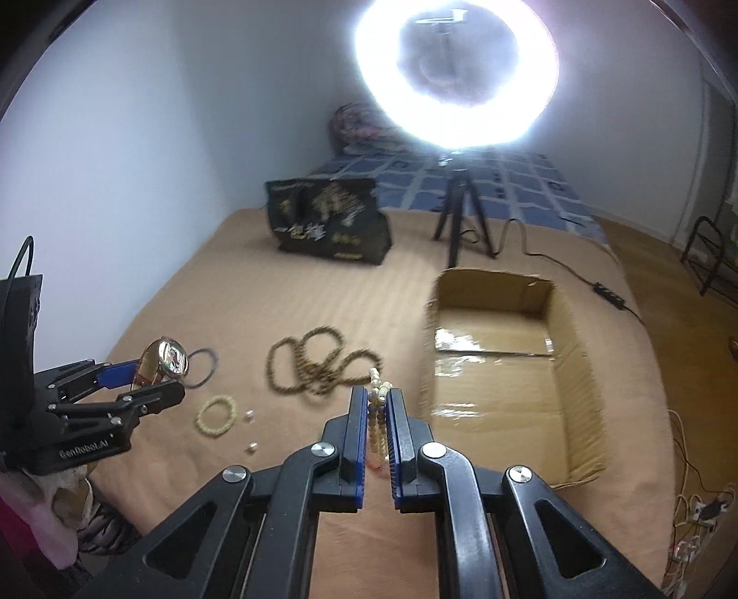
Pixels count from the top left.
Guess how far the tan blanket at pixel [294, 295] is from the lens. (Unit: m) Approx. 0.448 meters
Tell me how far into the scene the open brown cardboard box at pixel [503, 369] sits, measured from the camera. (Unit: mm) Approx. 306 millimeters
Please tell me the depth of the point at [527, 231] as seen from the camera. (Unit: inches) Approx. 20.9 inches
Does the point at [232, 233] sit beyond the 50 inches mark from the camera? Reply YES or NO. NO
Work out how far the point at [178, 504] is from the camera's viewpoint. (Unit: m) Approx. 0.222 meters
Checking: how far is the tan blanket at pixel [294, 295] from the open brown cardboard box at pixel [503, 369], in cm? Approx. 32.9 centimeters
